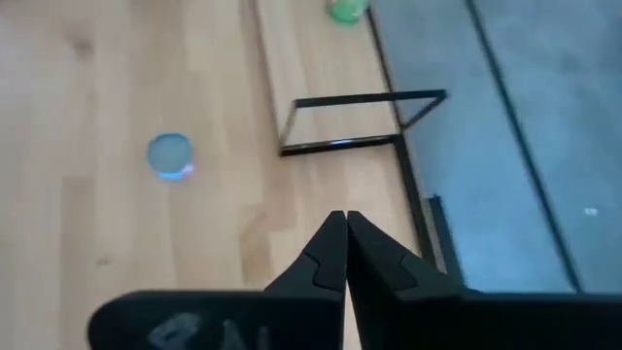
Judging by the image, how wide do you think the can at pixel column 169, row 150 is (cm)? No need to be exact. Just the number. 6
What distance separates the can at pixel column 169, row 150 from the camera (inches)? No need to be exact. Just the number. 18
